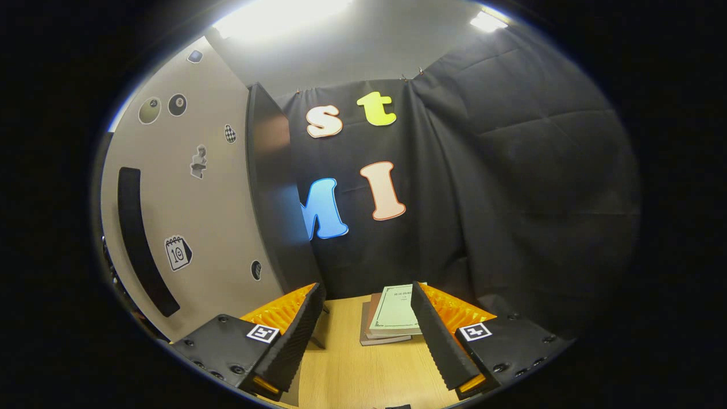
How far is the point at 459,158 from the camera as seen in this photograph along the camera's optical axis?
0.683 m

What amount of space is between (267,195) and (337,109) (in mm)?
689

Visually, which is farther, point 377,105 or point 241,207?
point 377,105

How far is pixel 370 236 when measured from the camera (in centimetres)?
88.0

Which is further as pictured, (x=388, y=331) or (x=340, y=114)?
(x=340, y=114)

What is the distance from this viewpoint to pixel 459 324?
0.242 feet

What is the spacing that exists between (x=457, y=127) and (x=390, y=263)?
77.5 centimetres

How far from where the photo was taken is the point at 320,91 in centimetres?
83.8

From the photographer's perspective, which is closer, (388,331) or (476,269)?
(388,331)

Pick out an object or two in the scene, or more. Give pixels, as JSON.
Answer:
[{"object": "wooden tabletop", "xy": [359, 371]}, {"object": "light", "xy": [488, 21]}]

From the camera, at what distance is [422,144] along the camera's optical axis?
2.641 ft

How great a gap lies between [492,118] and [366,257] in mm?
895

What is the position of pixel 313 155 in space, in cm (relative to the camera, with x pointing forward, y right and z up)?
(86.1, -23.4, 27.2)

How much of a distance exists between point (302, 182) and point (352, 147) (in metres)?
0.298

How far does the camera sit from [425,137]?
2.627 ft

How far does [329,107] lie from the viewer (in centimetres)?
84.2

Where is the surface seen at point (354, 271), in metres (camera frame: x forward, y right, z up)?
(0.890, -0.046, -0.379)

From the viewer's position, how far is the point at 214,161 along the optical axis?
0.229 meters
